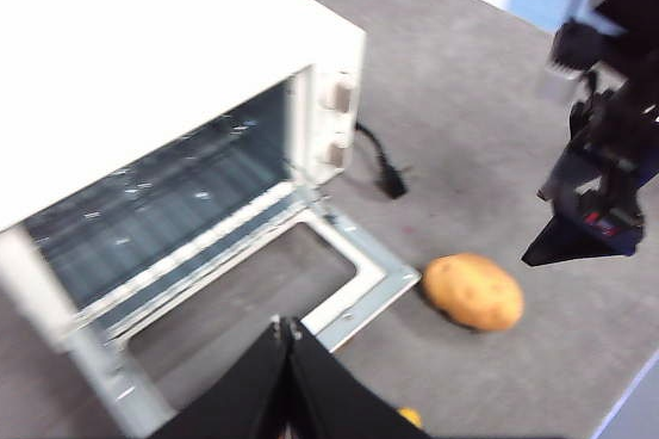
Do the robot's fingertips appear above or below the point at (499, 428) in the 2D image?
above
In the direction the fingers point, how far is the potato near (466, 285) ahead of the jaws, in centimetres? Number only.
34.7
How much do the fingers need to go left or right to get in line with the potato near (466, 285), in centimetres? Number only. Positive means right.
16.6
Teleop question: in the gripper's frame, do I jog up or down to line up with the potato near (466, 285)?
down
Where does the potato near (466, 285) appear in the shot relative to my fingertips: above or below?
above
